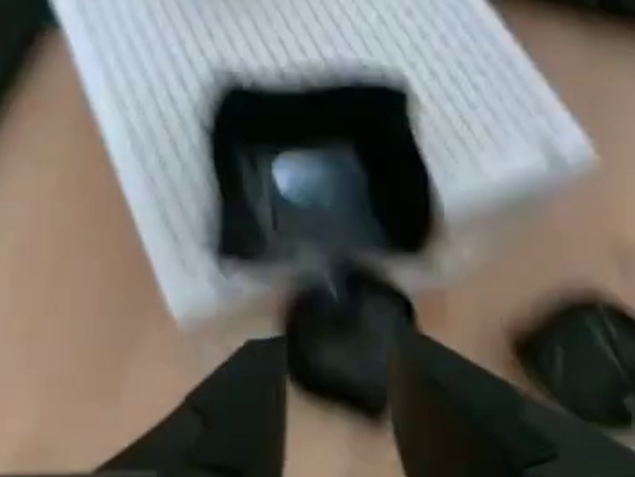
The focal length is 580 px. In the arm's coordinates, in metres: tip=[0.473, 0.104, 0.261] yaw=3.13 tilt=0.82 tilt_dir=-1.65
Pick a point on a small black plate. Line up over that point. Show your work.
Small black plate: at (348, 346)
Going straight down, the gripper lands at: (267, 474)
Offset right in the image ≈ 0.046 m
Offset up in the image ≈ 0.069 m
Image right, in the arm's axes = (cos(yaw), sin(yaw)) = (cos(3.13), sin(3.13)) = (-1.000, 0.012)
Image up, in the arm's axes = (-sin(yaw), cos(yaw)) = (-0.012, -1.000)
Move = offset right · image right + offset up · image up = 0.046 · (-1.000, 0.012) + 0.069 · (-0.012, -1.000) = (-0.047, -0.068) m
Goal = tip + move = (0.473, 0.104) + (-0.047, -0.068) = (0.426, 0.036) m
Length of the move = √((-0.047)² + (-0.068)²) = 0.083 m
Lined up before the move (within 0.02 m)? 0.083 ≥ 0.02, so no
